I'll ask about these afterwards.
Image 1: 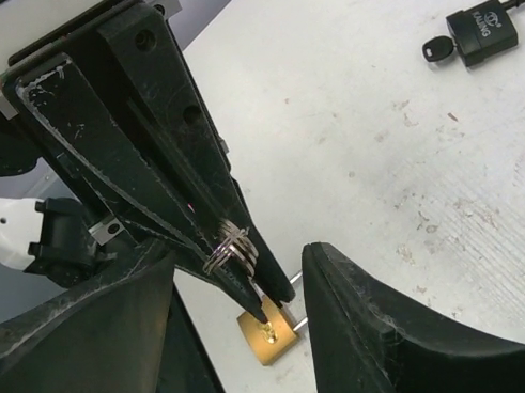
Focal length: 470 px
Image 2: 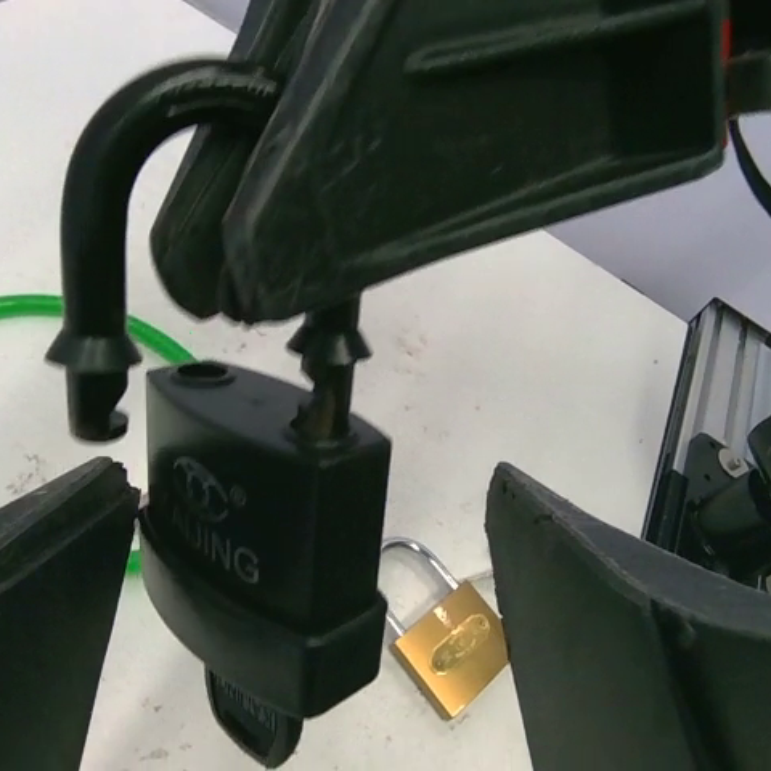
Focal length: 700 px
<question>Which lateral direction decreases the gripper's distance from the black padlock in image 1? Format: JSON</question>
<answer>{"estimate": "right"}</answer>
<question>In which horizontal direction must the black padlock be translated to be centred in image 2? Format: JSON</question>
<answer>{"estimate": "right"}</answer>
